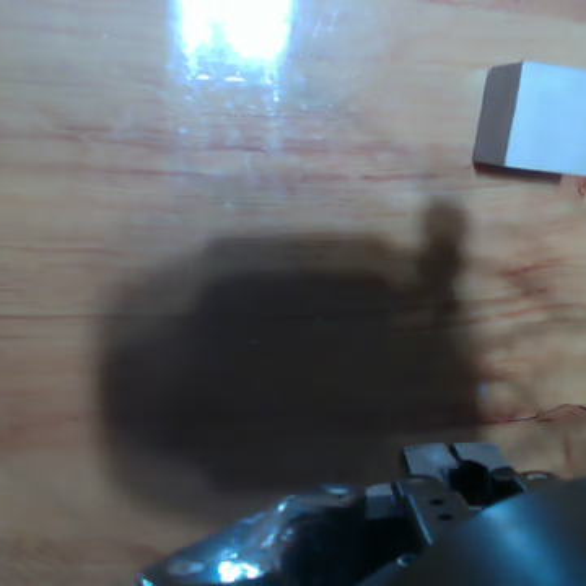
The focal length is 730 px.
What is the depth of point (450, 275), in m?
0.43
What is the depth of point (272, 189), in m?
0.40
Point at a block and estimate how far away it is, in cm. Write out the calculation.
Position in the image: (546, 100)
Edge pixels: (536, 170), (552, 66)
Apparent size = sqrt((552 - 536)^2 + (170 - 66)^2) = 105 px
Real size ≈ 5.0 cm
Depth = focal length * real size / apparent size = 730 * 5.0 / 105 = 34.8 cm
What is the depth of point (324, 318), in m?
0.42
